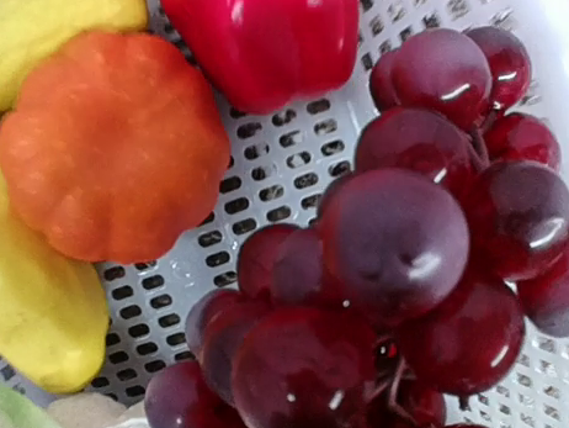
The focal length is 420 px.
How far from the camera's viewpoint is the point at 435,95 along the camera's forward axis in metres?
0.078

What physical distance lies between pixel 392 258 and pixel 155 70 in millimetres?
102

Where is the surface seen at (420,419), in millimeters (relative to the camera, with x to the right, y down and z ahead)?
(27, 41, 75)

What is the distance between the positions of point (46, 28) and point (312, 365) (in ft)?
0.471

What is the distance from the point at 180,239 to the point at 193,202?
0.055 metres

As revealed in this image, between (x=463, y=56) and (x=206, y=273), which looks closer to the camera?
(x=463, y=56)

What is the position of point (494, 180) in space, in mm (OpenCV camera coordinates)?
(35, -6, 65)

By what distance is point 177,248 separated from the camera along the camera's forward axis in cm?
18.1

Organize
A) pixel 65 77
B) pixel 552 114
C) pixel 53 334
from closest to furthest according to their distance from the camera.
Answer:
1. pixel 552 114
2. pixel 65 77
3. pixel 53 334

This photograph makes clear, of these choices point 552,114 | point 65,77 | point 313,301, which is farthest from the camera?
point 65,77

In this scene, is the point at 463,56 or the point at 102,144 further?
the point at 102,144

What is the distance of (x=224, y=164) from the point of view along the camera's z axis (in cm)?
14.0

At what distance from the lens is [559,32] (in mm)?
83

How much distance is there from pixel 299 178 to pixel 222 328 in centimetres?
12.0

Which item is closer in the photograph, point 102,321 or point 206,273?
point 102,321

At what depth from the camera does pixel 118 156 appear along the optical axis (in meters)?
0.116

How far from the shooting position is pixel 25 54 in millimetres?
128

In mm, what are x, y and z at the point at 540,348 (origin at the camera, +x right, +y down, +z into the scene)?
(88, 47, 123)

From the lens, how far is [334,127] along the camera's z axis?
0.186 m

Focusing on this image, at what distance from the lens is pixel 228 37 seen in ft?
0.391

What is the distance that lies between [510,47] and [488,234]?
50 millimetres

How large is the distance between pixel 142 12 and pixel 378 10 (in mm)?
88

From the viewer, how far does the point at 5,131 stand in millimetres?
110
